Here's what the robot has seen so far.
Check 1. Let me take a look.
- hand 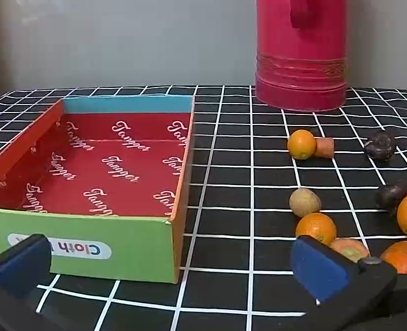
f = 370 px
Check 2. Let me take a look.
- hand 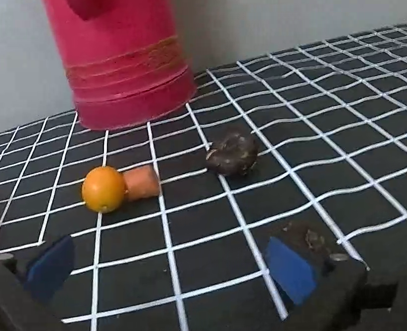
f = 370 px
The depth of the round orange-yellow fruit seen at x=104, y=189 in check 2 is 250 millimeters.
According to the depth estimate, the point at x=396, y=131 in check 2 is 278 millimeters from the camera.
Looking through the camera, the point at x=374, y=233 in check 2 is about 191 millimeters away.
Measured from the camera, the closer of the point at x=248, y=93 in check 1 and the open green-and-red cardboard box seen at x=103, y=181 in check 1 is the open green-and-red cardboard box seen at x=103, y=181 in check 1.
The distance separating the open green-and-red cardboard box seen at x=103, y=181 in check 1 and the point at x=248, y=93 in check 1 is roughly 338 millimeters.
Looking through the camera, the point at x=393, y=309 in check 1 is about 83 millimeters away.
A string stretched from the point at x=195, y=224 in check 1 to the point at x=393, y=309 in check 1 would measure 238 millimeters.
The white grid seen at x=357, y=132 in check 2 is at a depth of 289 millimeters.
